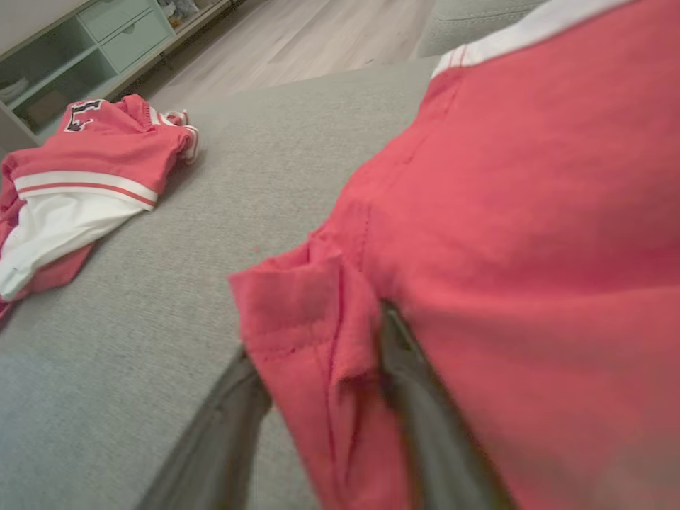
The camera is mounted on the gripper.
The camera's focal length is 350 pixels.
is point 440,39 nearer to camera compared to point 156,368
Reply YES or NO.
NO
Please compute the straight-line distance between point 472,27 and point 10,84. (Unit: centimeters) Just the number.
204.5
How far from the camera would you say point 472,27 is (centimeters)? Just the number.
44.9
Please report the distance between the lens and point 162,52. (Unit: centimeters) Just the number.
195.7
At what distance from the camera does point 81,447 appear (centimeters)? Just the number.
14.9
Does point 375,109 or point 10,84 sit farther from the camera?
point 10,84
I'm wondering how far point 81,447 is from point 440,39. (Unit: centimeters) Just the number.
55.5
